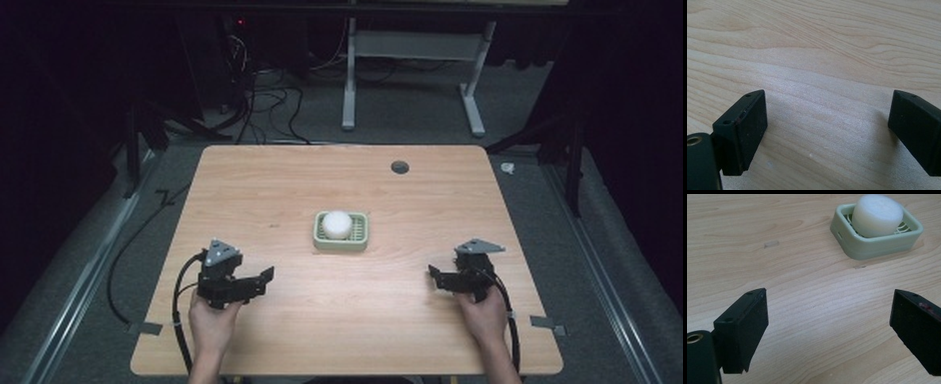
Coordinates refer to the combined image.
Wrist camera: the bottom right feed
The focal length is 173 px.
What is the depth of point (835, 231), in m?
0.258
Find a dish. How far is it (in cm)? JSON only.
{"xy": [883, 245], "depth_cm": 23.6}
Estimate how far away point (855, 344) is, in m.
0.178
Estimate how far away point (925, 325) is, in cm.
7.3
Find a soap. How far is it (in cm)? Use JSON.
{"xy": [877, 214], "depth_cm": 22.1}
